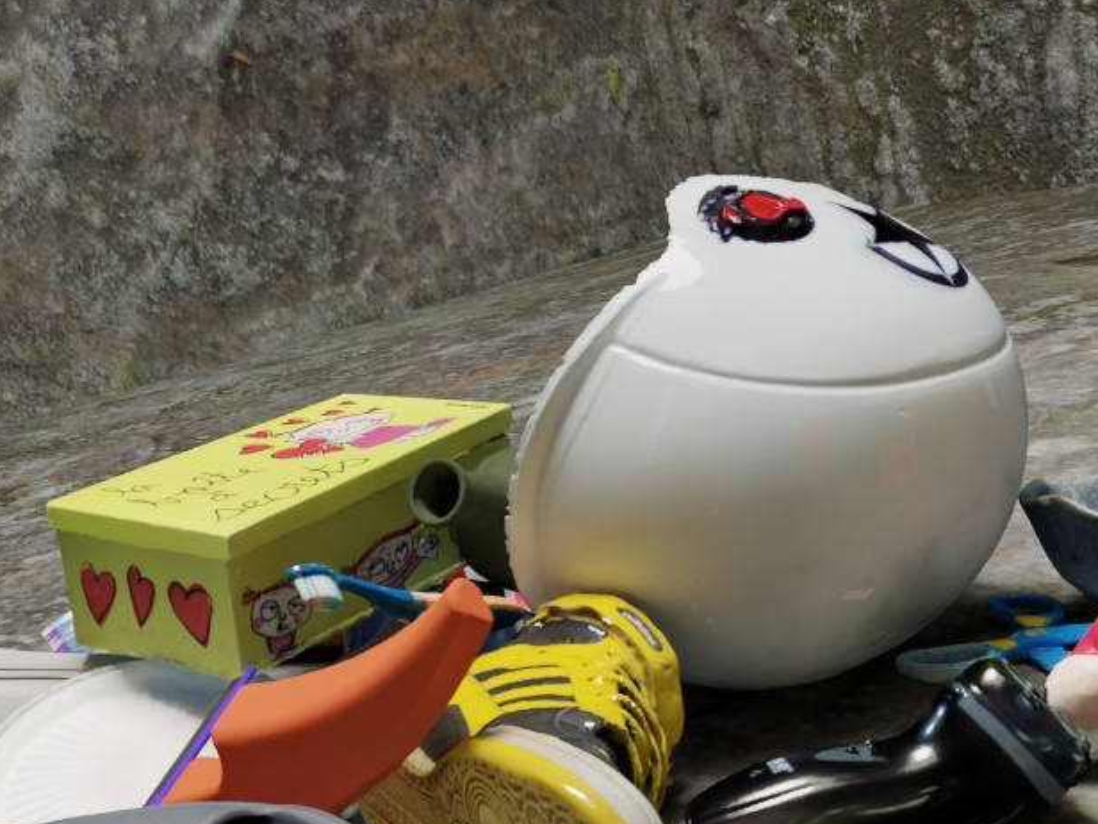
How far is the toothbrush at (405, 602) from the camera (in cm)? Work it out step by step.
Edges: (286, 575), (520, 621)
True size across the view ≈ 9.3 cm
Apparent size = √((520 − 286)² + (621 − 575)²) = 238 px
Focal length ≈ 1640 px
Depth = focal length × true size ÷ apparent size = 1640 × 9.3 ÷ 238 = 64.1 cm
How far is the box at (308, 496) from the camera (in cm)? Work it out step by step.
Edges: (72, 616), (510, 455)
True size across the view ≈ 23.4 cm
Apparent size = √((510 − 72)² + (616 − 455)²) = 467 px
Depth = focal length × true size ÷ apparent size = 1640 × 23.4 ÷ 467 = 82.2 cm
